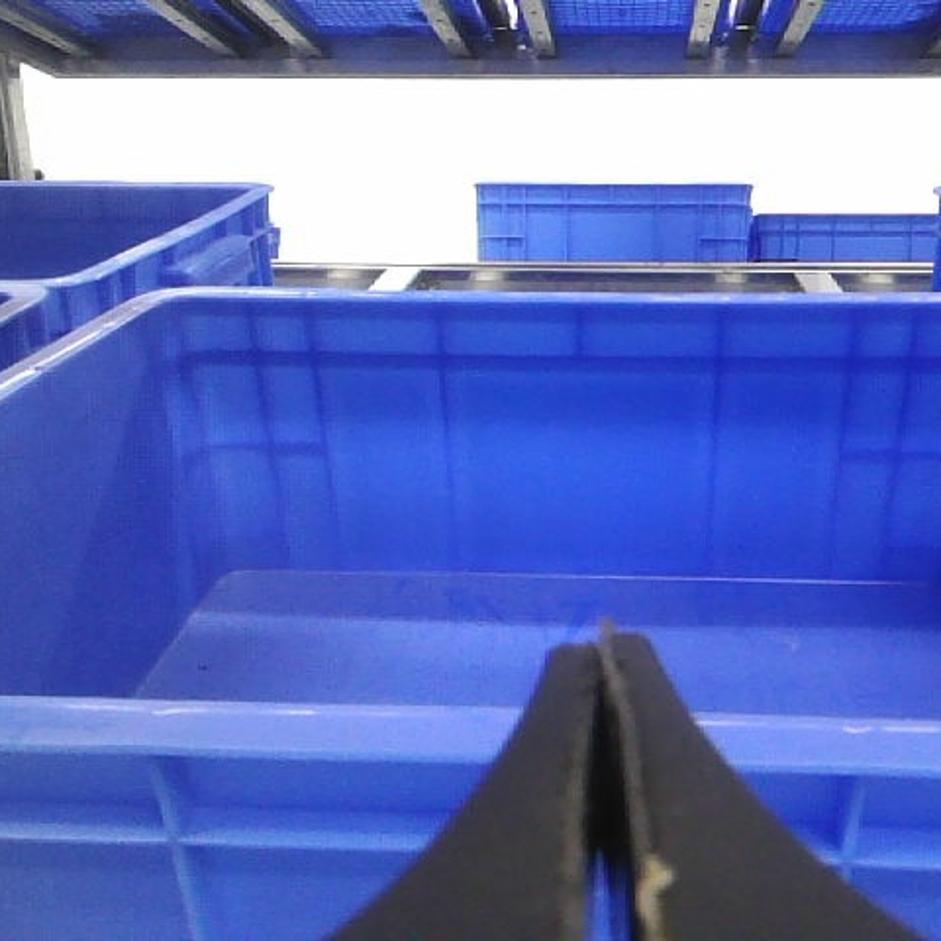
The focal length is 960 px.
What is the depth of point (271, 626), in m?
0.49
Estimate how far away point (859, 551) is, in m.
0.52
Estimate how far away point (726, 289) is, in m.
1.15
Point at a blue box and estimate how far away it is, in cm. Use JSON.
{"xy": [808, 236], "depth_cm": 184.1}
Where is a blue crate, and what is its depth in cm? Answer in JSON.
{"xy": [530, 220], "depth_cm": 151.2}
